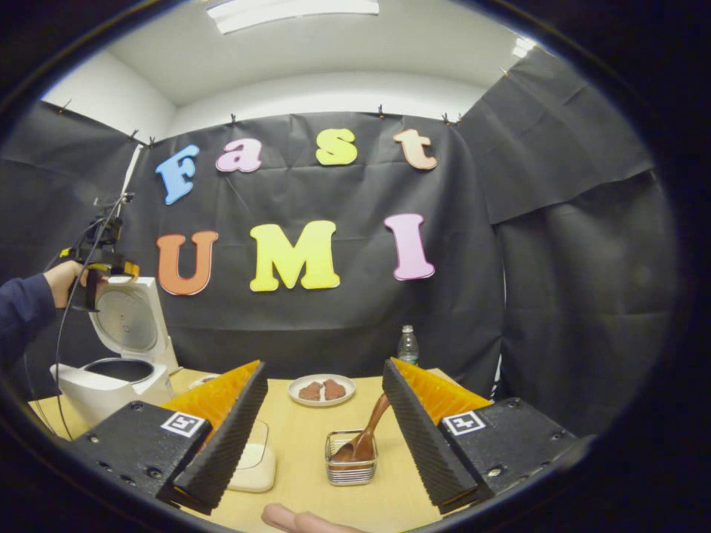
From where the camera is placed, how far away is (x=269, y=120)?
93.1 centimetres

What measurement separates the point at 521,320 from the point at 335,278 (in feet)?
2.65

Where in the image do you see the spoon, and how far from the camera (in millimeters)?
(369, 433), 272 millimeters

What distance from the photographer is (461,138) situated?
1.03 metres

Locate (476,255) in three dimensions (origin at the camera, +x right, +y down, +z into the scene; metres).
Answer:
(0.534, -0.059, 0.944)

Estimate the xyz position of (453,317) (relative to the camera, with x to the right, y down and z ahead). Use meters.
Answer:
(0.416, 0.237, 0.913)

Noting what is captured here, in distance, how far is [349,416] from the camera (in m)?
0.47

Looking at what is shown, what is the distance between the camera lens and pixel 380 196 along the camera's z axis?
3.123 feet

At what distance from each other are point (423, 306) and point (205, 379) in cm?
86.7

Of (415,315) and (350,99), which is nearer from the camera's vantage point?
(415,315)

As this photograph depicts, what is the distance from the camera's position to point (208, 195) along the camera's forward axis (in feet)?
2.82

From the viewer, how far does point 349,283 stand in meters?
0.90

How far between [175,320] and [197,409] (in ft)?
3.17

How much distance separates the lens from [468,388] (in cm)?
87.9

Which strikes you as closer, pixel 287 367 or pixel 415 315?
pixel 287 367

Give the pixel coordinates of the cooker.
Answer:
(127, 371)

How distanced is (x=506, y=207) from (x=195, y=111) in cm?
182.6

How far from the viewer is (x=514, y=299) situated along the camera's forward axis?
841mm
